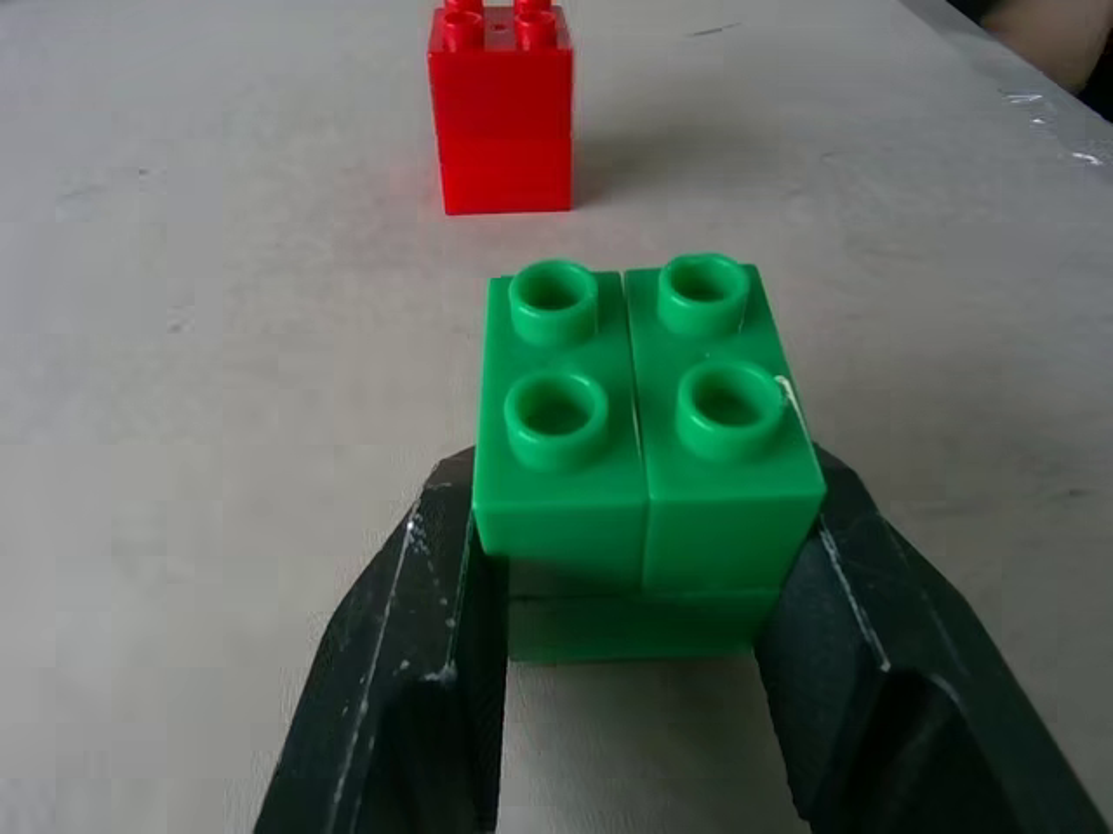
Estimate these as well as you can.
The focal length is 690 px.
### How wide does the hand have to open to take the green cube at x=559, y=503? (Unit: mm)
~16 mm

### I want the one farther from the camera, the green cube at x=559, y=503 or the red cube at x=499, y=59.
the red cube

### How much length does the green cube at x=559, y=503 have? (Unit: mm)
~39 mm

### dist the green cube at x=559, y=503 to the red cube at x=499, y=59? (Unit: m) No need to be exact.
~0.12 m

